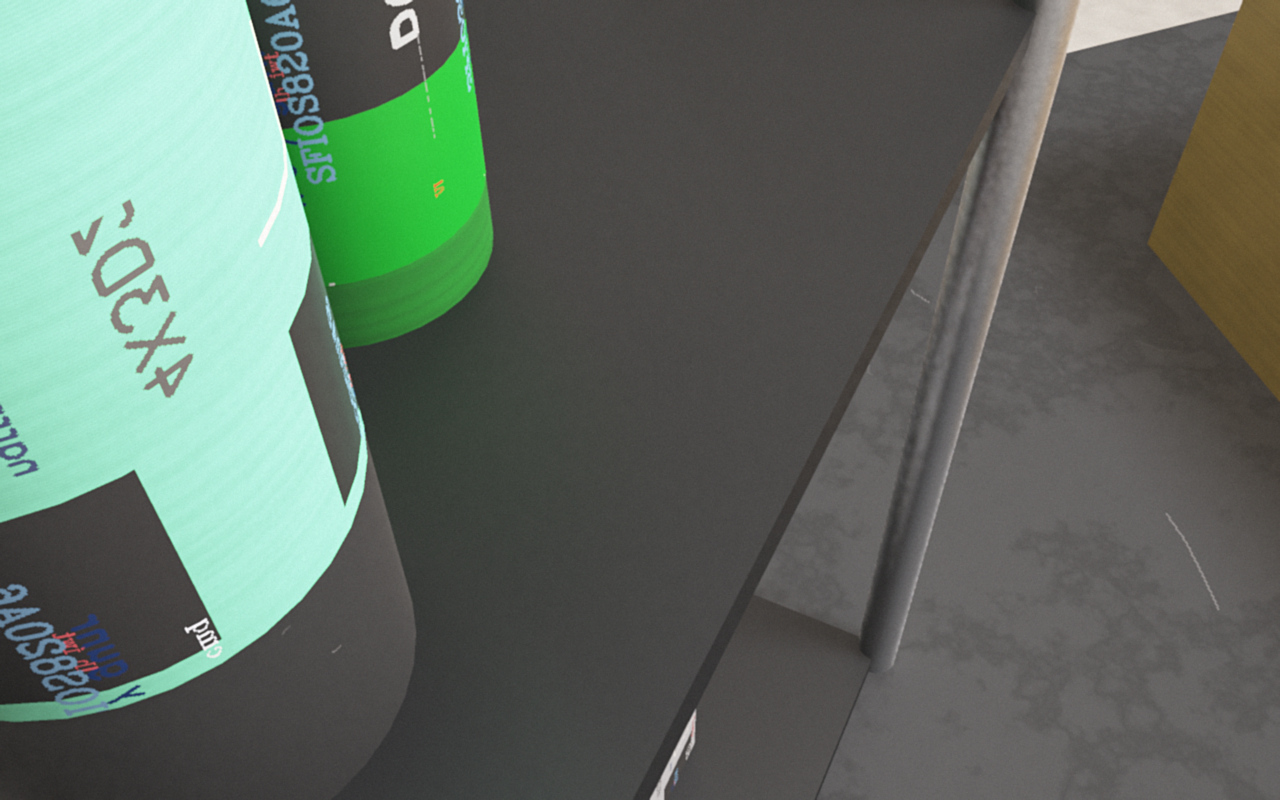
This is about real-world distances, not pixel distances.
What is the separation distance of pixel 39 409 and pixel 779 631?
45.3 cm

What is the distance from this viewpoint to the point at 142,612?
0.374 feet

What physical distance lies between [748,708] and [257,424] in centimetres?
41.3

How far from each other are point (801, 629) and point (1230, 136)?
349 mm

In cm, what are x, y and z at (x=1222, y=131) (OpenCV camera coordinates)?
(30.5, -14.1, 62.5)

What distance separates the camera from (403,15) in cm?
17.7

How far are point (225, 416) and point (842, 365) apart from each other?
0.125 metres

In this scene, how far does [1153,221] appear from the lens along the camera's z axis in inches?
28.43

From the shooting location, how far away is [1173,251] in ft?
2.249

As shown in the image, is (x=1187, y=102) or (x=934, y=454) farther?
(x=1187, y=102)

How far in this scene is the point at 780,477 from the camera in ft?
0.631

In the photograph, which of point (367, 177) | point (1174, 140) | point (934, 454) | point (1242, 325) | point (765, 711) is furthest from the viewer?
point (1174, 140)

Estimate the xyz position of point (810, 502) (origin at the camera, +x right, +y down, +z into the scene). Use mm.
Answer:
(83, 50, 582)

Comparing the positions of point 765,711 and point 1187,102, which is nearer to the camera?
point 765,711

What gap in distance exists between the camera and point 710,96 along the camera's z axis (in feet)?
0.871

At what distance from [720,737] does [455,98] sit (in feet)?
1.156

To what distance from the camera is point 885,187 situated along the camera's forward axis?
0.243 meters

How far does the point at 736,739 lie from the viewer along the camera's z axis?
1.601 ft

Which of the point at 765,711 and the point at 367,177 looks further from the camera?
the point at 765,711

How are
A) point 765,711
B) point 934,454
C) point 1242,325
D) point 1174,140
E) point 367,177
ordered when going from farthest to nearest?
point 1174,140, point 1242,325, point 765,711, point 934,454, point 367,177

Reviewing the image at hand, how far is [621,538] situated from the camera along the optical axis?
0.185 meters

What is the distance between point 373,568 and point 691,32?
7.06 inches

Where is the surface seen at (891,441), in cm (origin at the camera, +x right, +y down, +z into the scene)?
(12.8, 2.1, 60.8)
